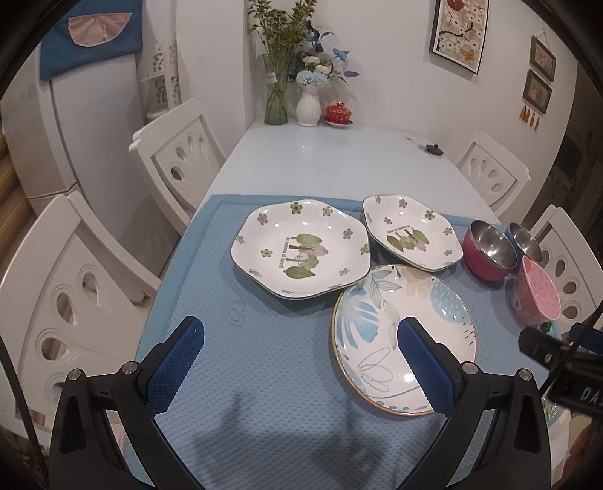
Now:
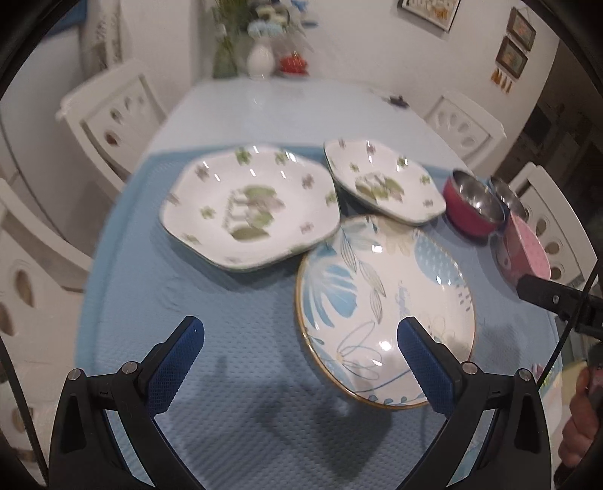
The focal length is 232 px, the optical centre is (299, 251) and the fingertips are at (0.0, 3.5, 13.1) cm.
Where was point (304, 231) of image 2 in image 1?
[342, 273]
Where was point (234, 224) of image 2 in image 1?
[287, 264]
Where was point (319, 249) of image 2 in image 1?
[352, 289]
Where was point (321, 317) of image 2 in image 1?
[348, 340]
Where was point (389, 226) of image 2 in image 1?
[411, 273]
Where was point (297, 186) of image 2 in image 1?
[339, 236]
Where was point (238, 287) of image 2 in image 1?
[288, 313]
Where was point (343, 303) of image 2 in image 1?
[367, 331]
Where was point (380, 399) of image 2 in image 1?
[387, 405]
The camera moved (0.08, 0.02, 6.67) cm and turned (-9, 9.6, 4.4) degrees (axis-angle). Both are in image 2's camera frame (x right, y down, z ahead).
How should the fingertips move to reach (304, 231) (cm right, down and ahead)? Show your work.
Match in image 1: (342, 273)
Lens distortion: small
Without the rotation = (342, 273) rotated by (9, -9.6, -4.4) degrees = (303, 235)
Disparity in y = 235 - 231 = 4 px, too small to triangulate
Estimated depth ≈ 23.0 cm
Right of the camera = (x - centre x) * depth / focal length = (304 - 299) * 23.0 / 232 = 0.5 cm
Down from the camera = (y - centre y) * depth / focal length = (231 - 251) * 23.0 / 232 = -2.0 cm
Offset = (right, down, depth) - fingertips = (0.5, -2.0, 23.0) - (0.0, 3.5, 13.1) = (0.5, -5.5, 9.9) cm
Between the fingers? no
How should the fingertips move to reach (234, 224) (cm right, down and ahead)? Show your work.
Match in image 1: (287, 264)
Lens distortion: too large to triangulate
Estimated depth ≈ 23.5 cm
Right of the camera ≈ -6.8 cm
Down from the camera ≈ -2.8 cm
Offset = (right, down, depth) - fingertips = (-6.8, -2.8, 23.5) - (0.0, 3.5, 13.1) = (-6.8, -6.3, 10.4) cm
Between the fingers? no
